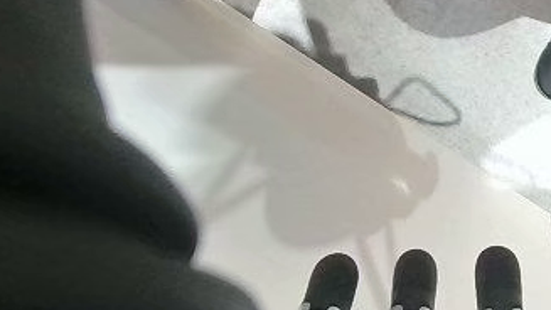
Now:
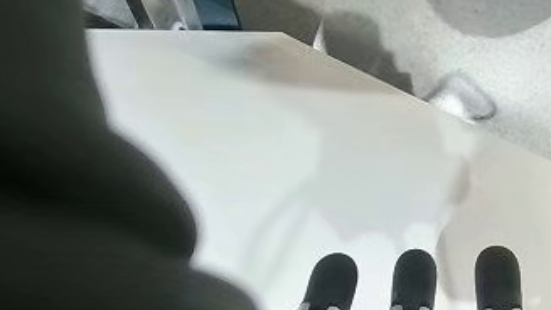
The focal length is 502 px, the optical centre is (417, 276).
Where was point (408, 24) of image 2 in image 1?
[355, 12]
